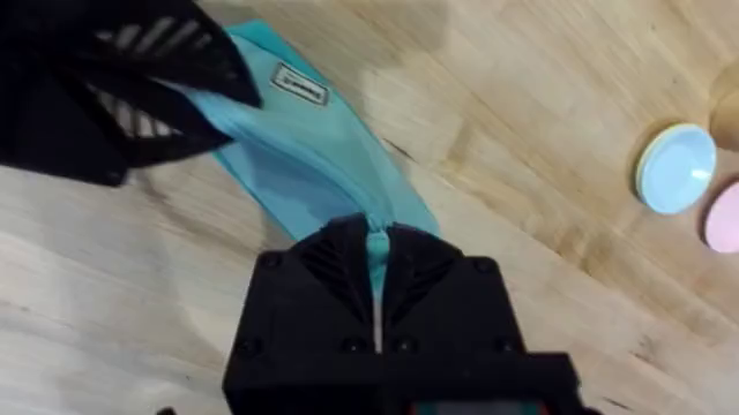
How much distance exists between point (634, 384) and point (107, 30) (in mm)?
572

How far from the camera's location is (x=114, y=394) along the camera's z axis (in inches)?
12.59

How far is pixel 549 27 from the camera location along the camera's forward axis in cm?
31.4

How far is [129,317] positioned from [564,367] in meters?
0.300

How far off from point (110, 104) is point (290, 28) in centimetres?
13.9

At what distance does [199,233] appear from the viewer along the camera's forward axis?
297 mm

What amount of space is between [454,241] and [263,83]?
20.9cm

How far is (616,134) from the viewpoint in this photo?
1.178 ft

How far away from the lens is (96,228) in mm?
279

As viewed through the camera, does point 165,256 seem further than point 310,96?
Yes

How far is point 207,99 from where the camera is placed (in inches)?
7.23

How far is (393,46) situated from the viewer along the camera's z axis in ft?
0.951

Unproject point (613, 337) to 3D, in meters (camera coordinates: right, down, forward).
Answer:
(0.249, 0.142, 0.440)

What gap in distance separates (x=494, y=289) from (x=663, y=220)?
34.6 centimetres

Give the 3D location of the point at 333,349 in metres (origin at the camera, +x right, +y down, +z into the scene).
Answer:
(-0.012, 0.044, 0.125)

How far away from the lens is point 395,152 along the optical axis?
31.3cm

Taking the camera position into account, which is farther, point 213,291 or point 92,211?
point 213,291

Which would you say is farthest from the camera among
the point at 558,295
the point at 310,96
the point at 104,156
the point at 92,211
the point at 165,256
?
the point at 558,295

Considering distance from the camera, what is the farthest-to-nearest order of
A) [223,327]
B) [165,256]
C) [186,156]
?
[223,327] → [165,256] → [186,156]

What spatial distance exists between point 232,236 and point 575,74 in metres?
0.290

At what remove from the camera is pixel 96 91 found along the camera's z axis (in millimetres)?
155

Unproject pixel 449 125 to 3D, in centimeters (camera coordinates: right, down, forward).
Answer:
(5.7, -5.8, 31.9)

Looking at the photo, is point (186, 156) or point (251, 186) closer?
point (186, 156)
